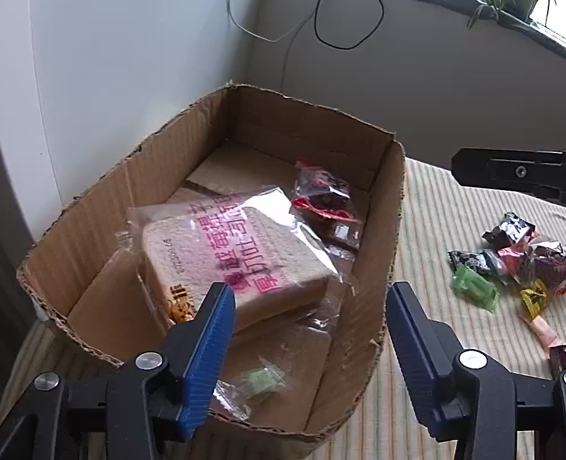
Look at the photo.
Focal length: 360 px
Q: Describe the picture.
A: A gripper is over an open cardboard box holding a pink-and-white wrapped package and a few small wrapped items, with more colourful wrapped sweets scattered on a striped surface to the right.
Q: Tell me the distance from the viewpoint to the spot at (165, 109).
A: 0.354 meters.
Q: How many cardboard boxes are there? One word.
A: One
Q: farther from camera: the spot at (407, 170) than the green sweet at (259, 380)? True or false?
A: True.
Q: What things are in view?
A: An open cardboard box, a large plastic-wrapped package, small wrapped sweets, dark gripper fingers, a striped surface and some cables.
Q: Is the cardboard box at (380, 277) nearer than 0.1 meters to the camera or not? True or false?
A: False.
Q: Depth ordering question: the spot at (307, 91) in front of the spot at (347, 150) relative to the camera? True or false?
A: False.
